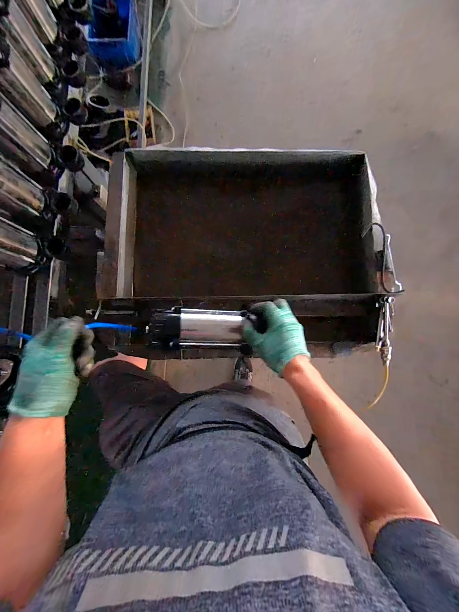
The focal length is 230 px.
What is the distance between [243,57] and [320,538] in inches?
87.44

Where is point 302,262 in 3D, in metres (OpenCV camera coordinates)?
(0.256, -0.152, 0.802)

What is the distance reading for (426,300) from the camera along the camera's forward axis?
1.38 meters

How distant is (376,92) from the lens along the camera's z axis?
57.15 inches

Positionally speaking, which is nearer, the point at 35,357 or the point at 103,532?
the point at 103,532

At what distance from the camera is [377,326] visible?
1.876 ft

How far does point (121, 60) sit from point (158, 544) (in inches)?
90.77

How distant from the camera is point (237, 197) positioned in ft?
2.52

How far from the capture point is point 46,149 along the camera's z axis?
23.34 inches

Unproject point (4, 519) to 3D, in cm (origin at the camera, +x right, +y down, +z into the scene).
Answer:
(-27.2, 25.9, 27.8)

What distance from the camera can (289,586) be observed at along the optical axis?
168 mm

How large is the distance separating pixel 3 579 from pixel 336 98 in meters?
2.37

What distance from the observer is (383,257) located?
2.009ft

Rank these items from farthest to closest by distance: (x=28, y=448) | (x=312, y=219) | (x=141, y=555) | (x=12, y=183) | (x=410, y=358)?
(x=410, y=358)
(x=312, y=219)
(x=12, y=183)
(x=28, y=448)
(x=141, y=555)

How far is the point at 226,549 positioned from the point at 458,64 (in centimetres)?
215.4

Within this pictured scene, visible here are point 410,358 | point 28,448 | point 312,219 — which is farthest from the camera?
point 410,358

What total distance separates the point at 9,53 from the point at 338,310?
93.7cm

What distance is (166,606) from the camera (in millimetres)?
162

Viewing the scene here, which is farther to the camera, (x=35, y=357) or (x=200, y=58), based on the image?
(x=200, y=58)

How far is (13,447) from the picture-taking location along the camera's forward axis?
0.28 meters

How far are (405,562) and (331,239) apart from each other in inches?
27.58

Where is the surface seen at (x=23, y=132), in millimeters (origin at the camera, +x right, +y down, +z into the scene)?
(-478, -403, 533)

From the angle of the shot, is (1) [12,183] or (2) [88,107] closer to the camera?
(1) [12,183]
